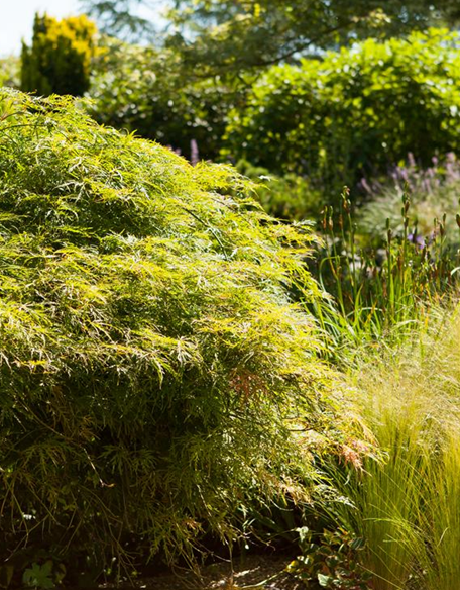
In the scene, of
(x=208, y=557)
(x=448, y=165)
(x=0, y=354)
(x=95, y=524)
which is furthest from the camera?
(x=448, y=165)

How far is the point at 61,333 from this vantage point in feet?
8.12

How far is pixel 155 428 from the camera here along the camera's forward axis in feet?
9.21

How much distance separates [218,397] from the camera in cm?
270

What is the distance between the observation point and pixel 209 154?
12.0m

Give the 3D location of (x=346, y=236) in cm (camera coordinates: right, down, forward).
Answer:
(111, -55, 845)

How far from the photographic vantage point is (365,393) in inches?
134

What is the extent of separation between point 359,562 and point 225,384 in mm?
1118

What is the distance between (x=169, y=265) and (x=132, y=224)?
35 cm

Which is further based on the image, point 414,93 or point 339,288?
point 414,93

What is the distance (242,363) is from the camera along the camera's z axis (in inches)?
103

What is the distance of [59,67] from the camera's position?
13864 mm

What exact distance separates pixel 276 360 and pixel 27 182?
1043 mm

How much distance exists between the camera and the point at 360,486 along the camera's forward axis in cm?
338

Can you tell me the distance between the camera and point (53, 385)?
2.43 meters

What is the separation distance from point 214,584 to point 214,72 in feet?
30.3

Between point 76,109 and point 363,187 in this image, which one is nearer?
point 76,109

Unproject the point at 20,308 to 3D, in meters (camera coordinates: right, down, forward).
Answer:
(-0.58, 0.04, 2.45)

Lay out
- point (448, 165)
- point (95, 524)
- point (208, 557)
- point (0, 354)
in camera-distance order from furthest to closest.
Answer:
point (448, 165) > point (208, 557) > point (95, 524) > point (0, 354)

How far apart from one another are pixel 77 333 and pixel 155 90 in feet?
31.8

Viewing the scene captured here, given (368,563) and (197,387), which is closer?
(197,387)

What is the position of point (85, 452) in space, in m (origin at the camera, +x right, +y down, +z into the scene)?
(-0.42, 0.46, 2.58)

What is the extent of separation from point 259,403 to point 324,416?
0.33 m
